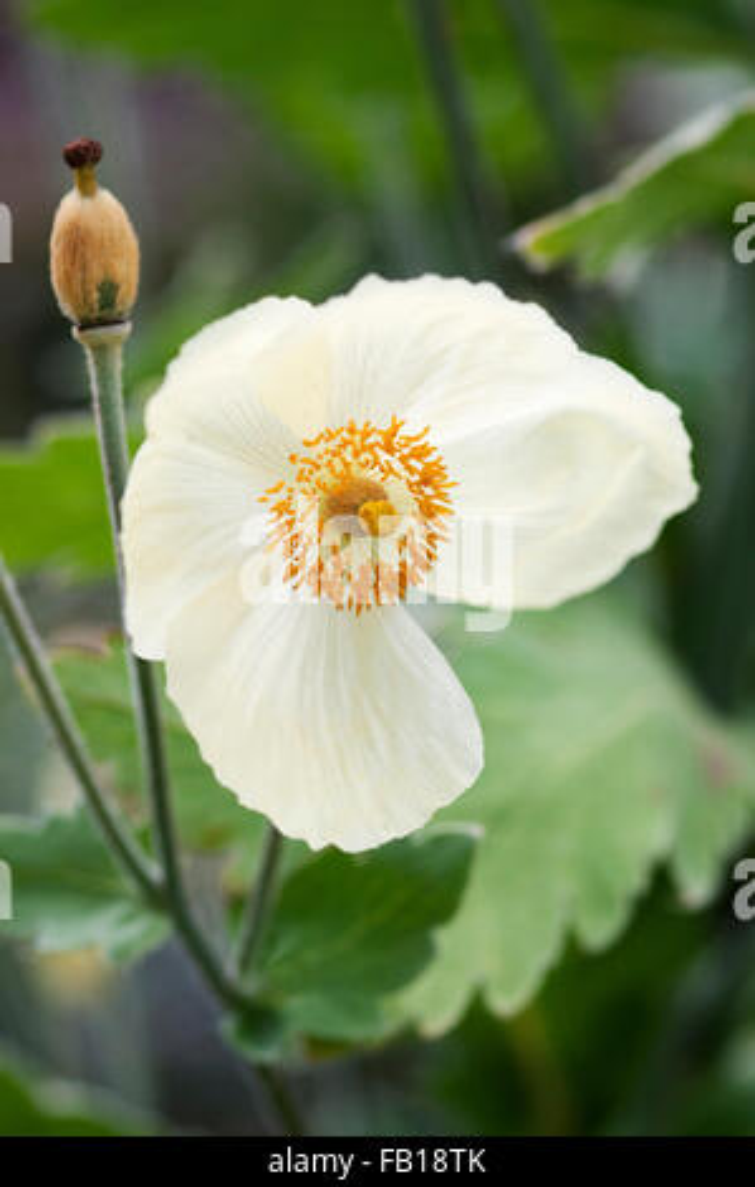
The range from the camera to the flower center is 32.0 centimetres.
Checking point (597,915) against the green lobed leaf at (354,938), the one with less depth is the green lobed leaf at (354,938).
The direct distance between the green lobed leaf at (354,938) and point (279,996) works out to 1.4 centimetres.
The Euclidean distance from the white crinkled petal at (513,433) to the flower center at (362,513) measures 2.3 centimetres.
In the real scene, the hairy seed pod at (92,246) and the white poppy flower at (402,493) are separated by 5.3 centimetres, point to point.
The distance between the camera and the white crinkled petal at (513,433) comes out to 31.3 centimetres.
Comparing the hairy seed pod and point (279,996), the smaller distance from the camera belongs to the hairy seed pod.
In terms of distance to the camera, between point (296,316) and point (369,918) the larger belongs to point (369,918).
